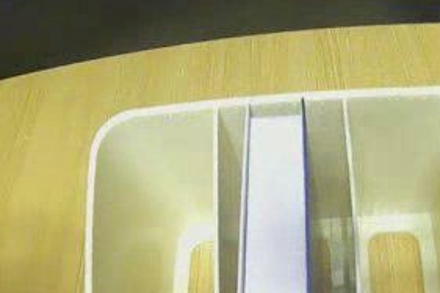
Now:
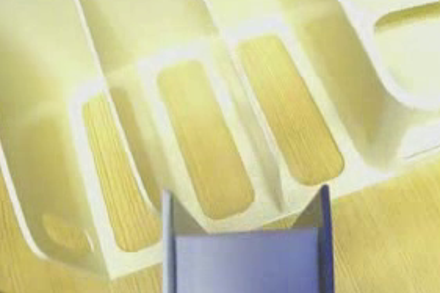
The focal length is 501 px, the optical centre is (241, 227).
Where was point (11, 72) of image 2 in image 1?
[126, 209]
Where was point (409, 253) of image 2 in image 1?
out of view
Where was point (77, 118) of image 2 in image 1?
[182, 258]
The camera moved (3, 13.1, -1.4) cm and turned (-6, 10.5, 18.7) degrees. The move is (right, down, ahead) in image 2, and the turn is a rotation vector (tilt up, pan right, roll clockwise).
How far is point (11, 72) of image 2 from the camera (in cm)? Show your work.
In image 1: (126, 209)
Lens distortion: too large to triangulate
Estimated depth ≈ 36.3 cm
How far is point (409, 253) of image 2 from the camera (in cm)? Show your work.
In image 1: out of view, so can't triangulate
Estimated depth ≈ 38.4 cm
